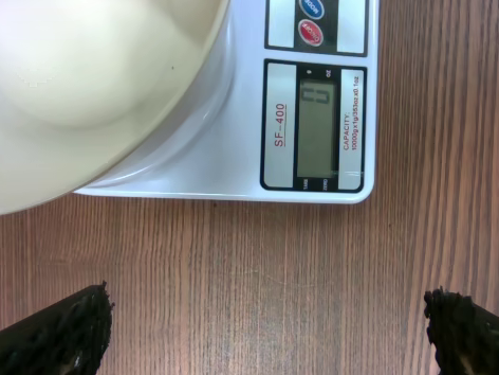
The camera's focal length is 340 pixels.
Operator: Estimate depth: the white scale at 271,129.
Robot: 178 mm.
Operator: vertical gripper-frame offset to the white scale at 271,129?
Robot: Up 20 mm.
Operator: Sideways adjustment for the white scale at 271,129?
Robot: Left 3 mm.
